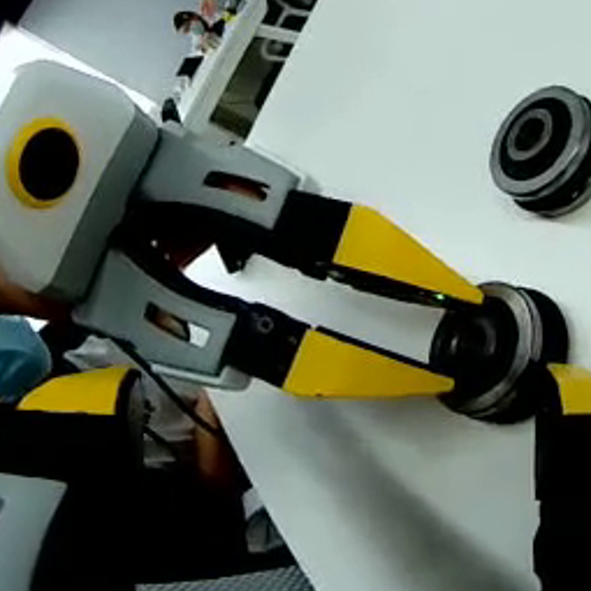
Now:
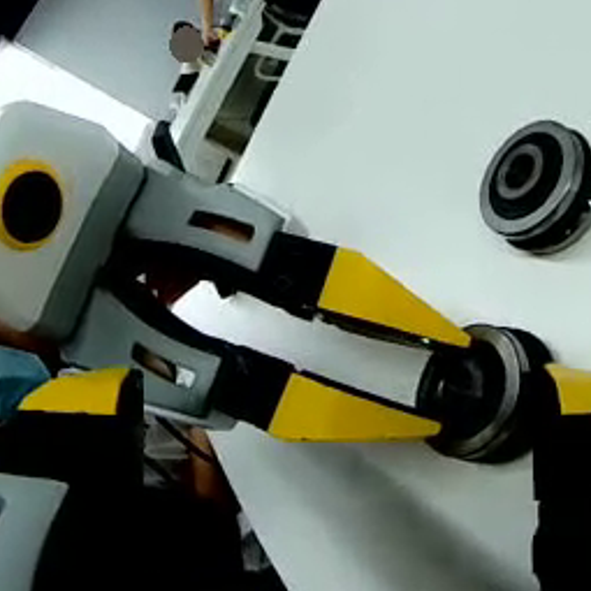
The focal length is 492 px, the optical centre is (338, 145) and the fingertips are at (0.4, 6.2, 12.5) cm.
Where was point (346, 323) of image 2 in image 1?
[360, 280]
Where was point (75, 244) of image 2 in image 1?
[90, 203]
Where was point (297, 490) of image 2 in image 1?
[309, 455]
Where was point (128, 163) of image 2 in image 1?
[143, 124]
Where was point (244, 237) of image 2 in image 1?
[259, 196]
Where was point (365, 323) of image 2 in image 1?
[380, 279]
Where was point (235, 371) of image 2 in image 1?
[249, 329]
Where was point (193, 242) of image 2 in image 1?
[208, 201]
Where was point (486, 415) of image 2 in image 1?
[498, 372]
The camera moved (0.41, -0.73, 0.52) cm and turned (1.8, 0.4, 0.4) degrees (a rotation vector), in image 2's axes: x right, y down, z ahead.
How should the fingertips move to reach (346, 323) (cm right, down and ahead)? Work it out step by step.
Same point in image 1: (360, 280)
Lens distortion: too large to triangulate
Estimated depth ≈ 14.0 cm
Right of the camera ≈ 0.2 cm
Down from the camera ≈ 5.3 cm
From the fingertips = (right, down, depth) - fingertips = (0.2, 5.3, 14.0) - (0.4, 6.2, 12.5) = (-0.2, -0.9, 1.5) cm
Between the fingers? maybe
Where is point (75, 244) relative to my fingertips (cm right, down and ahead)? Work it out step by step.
Same point in image 1: (90, 203)
Lens distortion: too large to triangulate
Estimated depth ≈ 13.2 cm
Right of the camera ≈ -8.0 cm
Down from the camera ≈ 3.0 cm
From the fingertips = (right, down, depth) - fingertips = (-8.0, 3.0, 13.2) - (0.4, 6.2, 12.5) = (-8.4, -3.2, 0.7) cm
Between the fingers? no
